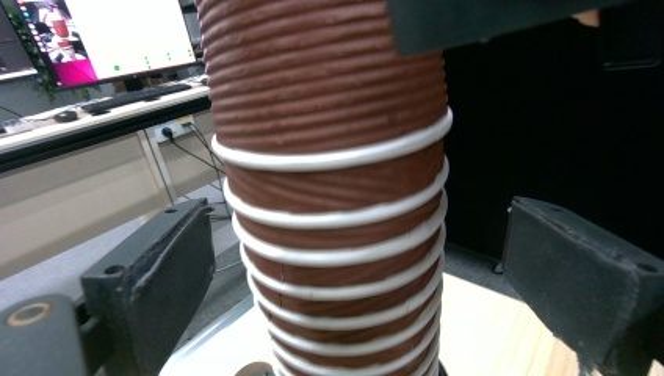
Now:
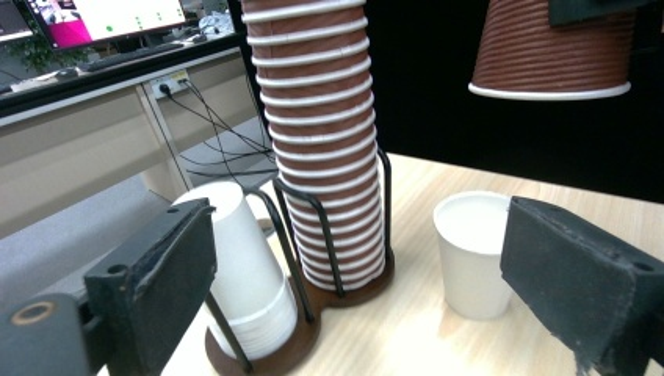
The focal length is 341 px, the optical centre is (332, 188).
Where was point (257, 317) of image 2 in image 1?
out of view
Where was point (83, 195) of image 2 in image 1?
[71, 243]
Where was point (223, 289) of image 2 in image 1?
out of view
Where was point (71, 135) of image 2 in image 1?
[63, 180]
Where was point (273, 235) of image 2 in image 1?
out of view
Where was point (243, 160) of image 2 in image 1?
hidden
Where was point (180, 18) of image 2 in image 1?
[190, 58]
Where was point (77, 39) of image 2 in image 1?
[82, 78]
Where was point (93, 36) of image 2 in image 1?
[99, 75]
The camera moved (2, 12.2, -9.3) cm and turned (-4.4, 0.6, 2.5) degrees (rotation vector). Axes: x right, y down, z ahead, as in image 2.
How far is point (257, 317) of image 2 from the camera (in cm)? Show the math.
Match in image 1: out of view, so can't triangulate
Estimated depth ≈ 26.0 cm
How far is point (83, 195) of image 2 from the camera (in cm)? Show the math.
Match in image 1: (71, 243)
Lens distortion: small
Corrected for the turn = (71, 243) rotated by (4.4, -0.6, -2.5) degrees = (70, 228)
Shift in y = 228 - 195 = 33 px
Pixels from centre = 228 - 188 = 40 px
Depth = (focal length × move down - pixels from centre × move ahead) / shift = (341 × 12.2 - 40 × (-9.3)) / 33 = (4160.2 - (-372)) / 33 = 4532.2 / 33 = 137.3 cm
